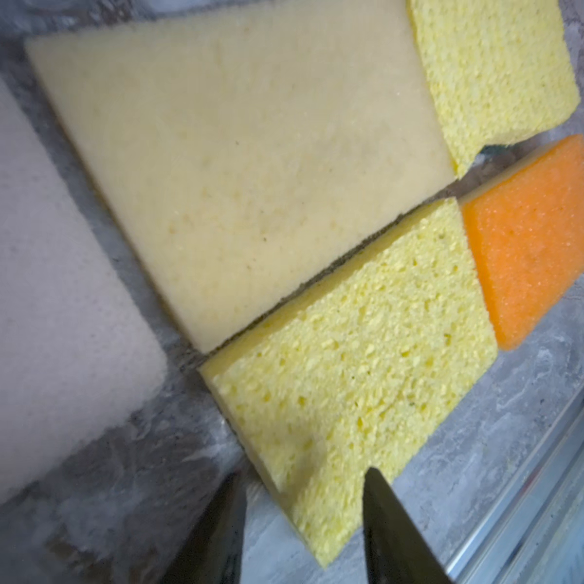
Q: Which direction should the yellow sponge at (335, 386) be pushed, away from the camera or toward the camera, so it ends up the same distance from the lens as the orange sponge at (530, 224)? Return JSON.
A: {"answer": "away from the camera"}
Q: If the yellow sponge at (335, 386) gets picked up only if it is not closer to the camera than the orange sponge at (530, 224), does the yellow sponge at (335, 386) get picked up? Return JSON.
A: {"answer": "no"}
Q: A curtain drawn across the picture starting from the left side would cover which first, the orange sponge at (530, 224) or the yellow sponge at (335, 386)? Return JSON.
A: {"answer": "the yellow sponge"}
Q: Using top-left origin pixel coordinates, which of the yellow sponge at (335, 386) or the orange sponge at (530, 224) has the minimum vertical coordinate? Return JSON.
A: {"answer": "the orange sponge"}
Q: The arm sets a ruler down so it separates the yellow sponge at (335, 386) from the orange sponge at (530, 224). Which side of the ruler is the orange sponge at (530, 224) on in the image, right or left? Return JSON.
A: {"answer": "right"}
